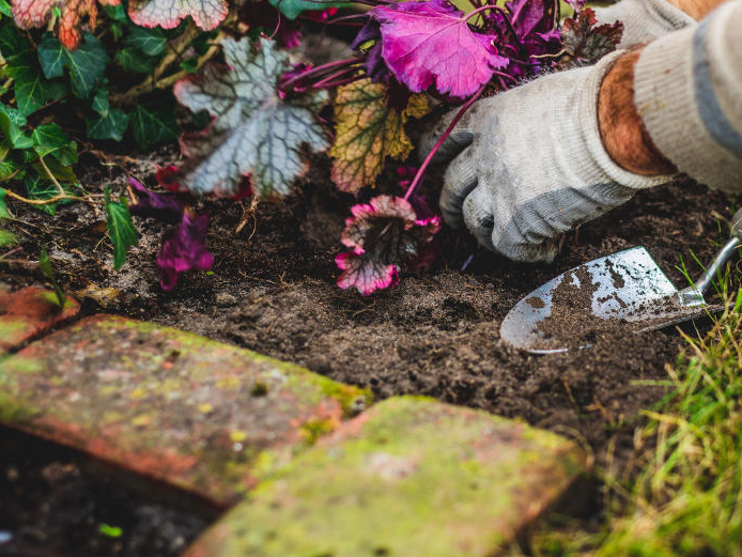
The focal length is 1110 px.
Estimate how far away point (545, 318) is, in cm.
67.3
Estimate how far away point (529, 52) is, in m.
0.763
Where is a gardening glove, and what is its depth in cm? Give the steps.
Pixel: (534, 165)
Edges: (450, 225), (621, 53)
Apparent span = √((621 − 450)² + (225 − 53)²) = 243 px
True span ≈ 15.1 cm
Distance from the camera = focal length × true span / apparent span = 1110 × 15.1 / 243 = 69.0 cm
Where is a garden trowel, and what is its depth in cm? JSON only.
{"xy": [655, 290], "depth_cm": 69.8}
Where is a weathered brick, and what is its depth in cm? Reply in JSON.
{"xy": [168, 402], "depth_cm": 57.0}
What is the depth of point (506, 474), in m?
0.530
